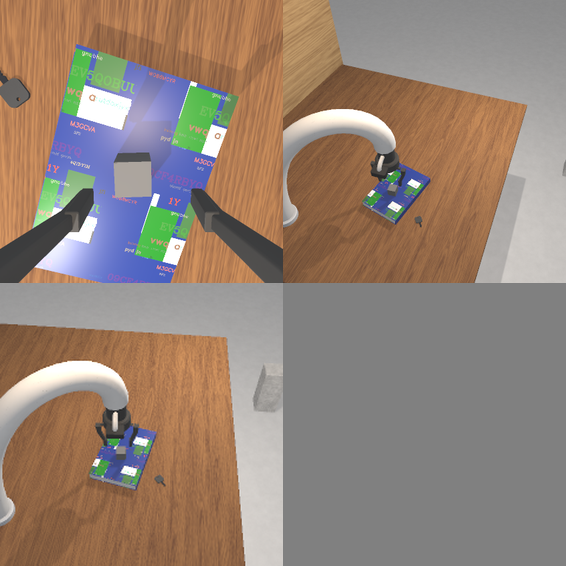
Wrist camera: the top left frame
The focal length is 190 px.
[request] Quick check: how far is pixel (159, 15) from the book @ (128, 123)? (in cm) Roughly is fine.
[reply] approximately 11 centimetres
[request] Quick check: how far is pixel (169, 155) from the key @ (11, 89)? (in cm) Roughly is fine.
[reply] approximately 17 centimetres
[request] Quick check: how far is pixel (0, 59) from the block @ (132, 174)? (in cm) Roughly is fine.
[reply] approximately 18 centimetres
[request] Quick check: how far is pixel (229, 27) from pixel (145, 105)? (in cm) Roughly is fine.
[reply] approximately 12 centimetres
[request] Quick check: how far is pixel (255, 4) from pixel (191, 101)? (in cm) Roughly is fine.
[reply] approximately 12 centimetres
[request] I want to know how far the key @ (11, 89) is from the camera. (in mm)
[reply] approximately 191 millimetres
